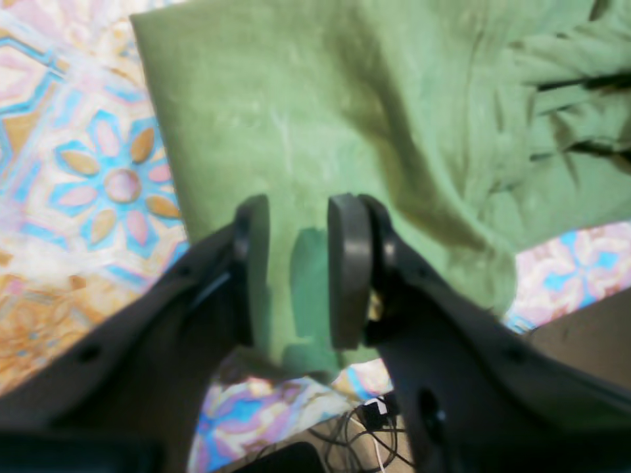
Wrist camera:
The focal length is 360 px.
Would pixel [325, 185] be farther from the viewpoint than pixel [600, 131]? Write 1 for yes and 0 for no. 0
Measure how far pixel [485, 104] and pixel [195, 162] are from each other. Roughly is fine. 6 inches
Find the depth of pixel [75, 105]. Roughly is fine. 7 inches
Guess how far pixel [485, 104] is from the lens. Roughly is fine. 7 inches
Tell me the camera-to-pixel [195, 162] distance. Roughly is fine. 6 inches
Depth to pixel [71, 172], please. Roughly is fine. 7 inches
